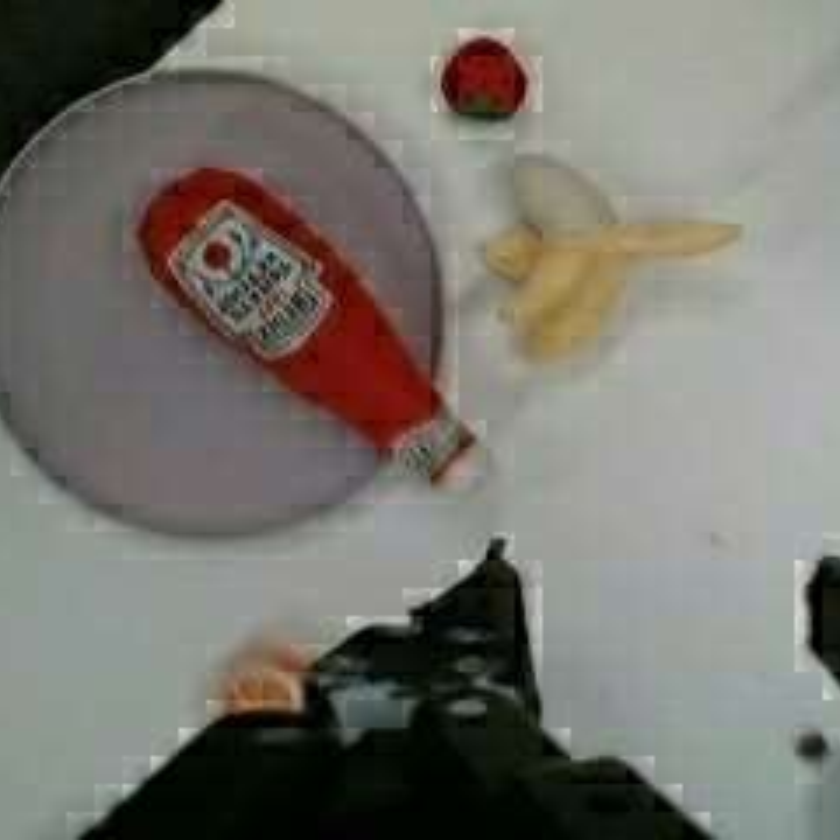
### If someone looks at a mirrored copy of this photo, which side, left or right, should they search for the ketchup?
[1] left [2] right
[2]

### To list the small strawberry located at x=484, y=82 ahead of the ketchup when naming things across the image from one edge to the other, which edge, right or left, do you begin at?
[1] right [2] left
[1]

### If objects in the photo were listed from top to bottom, which of the small strawberry located at x=484, y=82 or the ketchup would come earlier?
[1] the ketchup [2] the small strawberry
[2]

